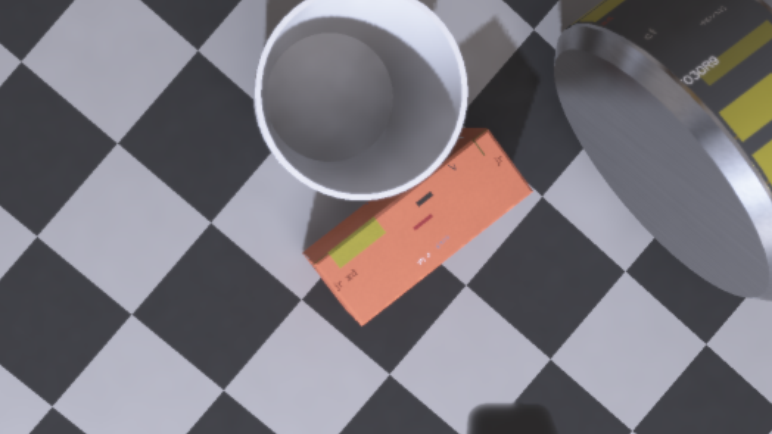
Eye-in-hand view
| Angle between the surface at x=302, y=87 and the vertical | 90 deg |
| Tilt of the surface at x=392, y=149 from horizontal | 82 deg |
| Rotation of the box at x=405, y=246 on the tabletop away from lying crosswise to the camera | 37 deg |
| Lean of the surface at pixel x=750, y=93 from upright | 72 deg |
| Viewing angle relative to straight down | 12 deg |
